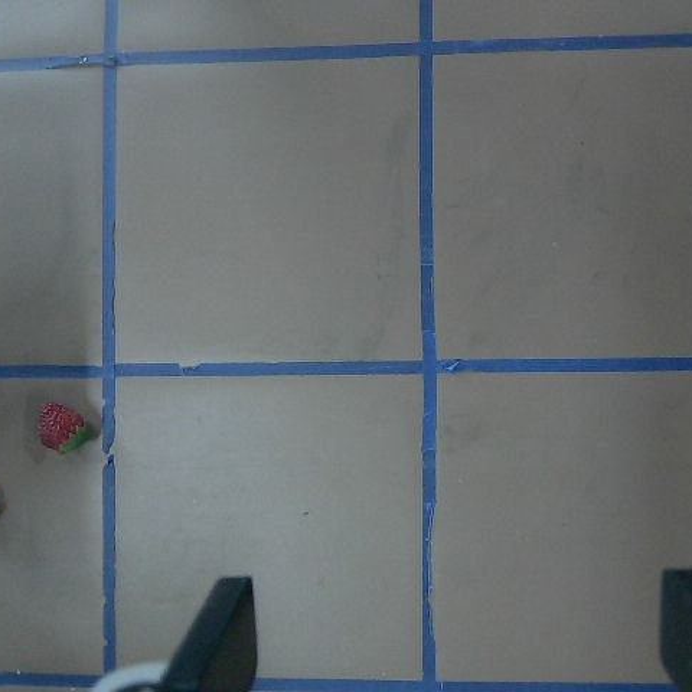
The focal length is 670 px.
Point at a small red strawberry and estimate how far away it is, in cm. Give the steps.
Position in the image: (62, 428)
Edges: (40, 418), (83, 440)
Size in pixels = √((83 − 40)² + (440 − 418)²) = 48 px
Real size ≈ 3.4 cm
Distance = focal length × real size ÷ size in pixels = 670 × 3.4 ÷ 48 = 47.5 cm
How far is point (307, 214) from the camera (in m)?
0.50
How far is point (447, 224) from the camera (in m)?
0.50
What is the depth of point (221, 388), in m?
0.51
